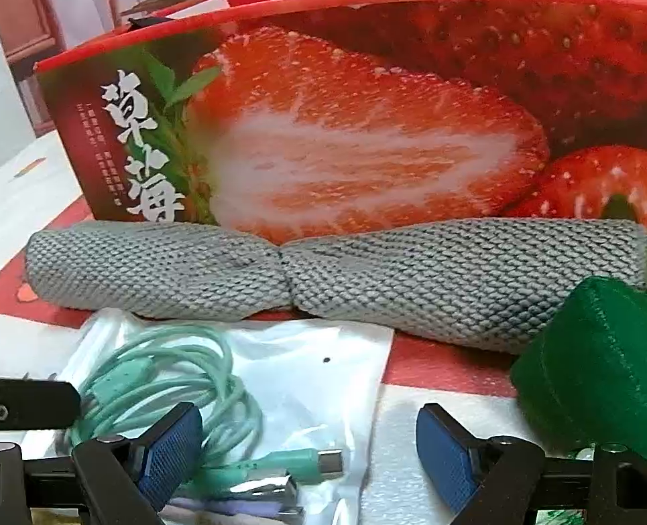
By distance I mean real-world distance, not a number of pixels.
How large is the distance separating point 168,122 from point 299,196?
0.07 meters

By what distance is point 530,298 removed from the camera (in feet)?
0.53

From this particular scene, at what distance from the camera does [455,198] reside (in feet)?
0.64

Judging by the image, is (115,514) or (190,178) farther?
(190,178)

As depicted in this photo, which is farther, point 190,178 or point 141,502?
point 190,178

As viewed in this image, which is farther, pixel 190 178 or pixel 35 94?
pixel 35 94

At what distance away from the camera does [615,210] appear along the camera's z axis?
0.571ft

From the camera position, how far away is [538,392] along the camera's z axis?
0.456 feet

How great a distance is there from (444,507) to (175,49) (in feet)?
0.65

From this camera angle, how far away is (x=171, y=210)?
25.0cm

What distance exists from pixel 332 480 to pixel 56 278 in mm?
170

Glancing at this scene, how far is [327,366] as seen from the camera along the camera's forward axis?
0.18m

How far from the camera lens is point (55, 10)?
27.97 inches

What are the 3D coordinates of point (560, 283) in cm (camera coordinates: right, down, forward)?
(8.1, 0.6, 15.8)

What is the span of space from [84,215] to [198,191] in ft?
0.54

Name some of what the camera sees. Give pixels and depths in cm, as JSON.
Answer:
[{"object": "green felt pouch", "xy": [620, 386], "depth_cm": 11.2}]

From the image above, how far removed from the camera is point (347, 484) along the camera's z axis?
14.5 centimetres

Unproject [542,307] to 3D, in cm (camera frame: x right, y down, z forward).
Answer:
(7.5, 1.4, 16.0)
